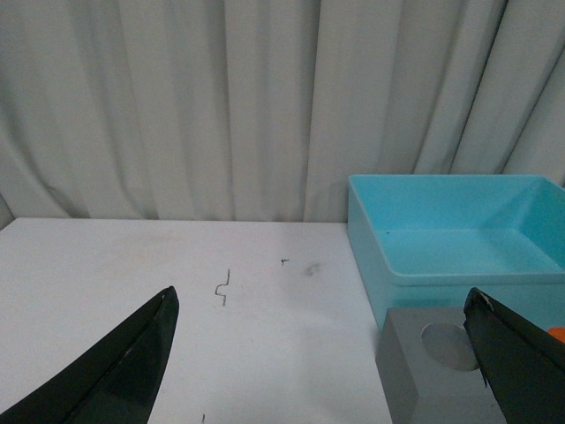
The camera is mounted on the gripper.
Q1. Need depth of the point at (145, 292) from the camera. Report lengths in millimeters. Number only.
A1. 464

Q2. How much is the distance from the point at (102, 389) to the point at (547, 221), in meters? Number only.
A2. 0.639

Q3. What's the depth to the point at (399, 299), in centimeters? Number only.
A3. 36.2

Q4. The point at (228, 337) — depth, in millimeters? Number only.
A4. 403

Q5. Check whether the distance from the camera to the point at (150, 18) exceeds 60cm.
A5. No

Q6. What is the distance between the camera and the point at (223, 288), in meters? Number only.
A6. 0.473

